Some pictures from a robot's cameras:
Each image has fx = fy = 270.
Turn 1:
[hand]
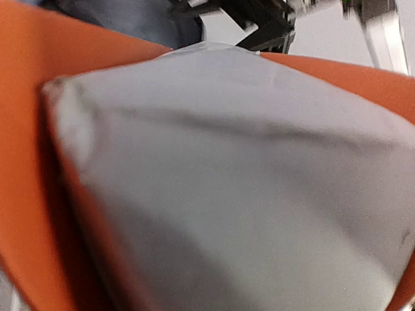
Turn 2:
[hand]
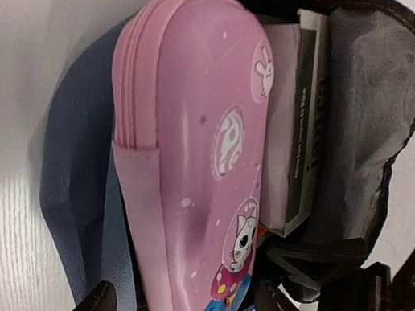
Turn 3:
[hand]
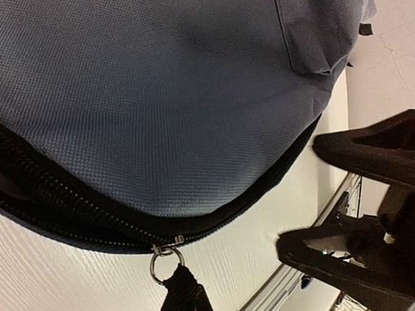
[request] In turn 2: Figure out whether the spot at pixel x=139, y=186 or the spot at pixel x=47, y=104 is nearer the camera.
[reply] spot at pixel x=139, y=186
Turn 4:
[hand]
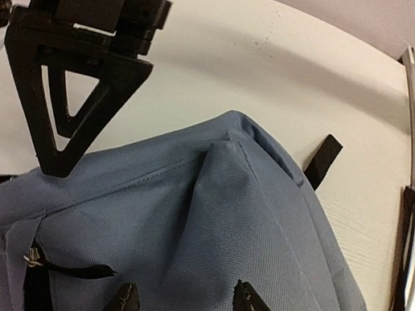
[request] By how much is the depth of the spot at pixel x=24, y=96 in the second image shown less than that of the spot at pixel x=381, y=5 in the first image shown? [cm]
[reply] 12.5
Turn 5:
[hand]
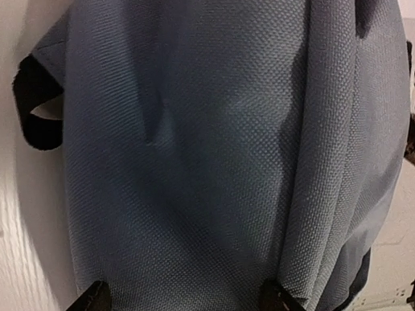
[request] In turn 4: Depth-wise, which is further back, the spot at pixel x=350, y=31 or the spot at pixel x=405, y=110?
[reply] spot at pixel x=350, y=31
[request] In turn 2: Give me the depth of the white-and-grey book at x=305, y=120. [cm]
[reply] 16.8
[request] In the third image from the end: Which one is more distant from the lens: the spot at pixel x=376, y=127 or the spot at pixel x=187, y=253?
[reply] spot at pixel x=187, y=253
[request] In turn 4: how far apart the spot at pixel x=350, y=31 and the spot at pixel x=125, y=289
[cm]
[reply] 58.7
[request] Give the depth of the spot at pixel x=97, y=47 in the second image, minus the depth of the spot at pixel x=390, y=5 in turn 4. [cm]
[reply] -25.5
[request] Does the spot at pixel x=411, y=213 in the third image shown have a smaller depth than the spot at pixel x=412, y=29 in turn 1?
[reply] Yes.
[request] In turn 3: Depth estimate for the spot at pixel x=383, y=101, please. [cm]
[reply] 54.0
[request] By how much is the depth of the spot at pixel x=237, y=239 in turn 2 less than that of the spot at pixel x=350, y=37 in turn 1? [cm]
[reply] 44.8
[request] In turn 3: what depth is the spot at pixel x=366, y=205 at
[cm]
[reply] 69.5
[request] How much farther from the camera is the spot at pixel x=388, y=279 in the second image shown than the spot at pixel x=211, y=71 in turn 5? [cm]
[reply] 8.3
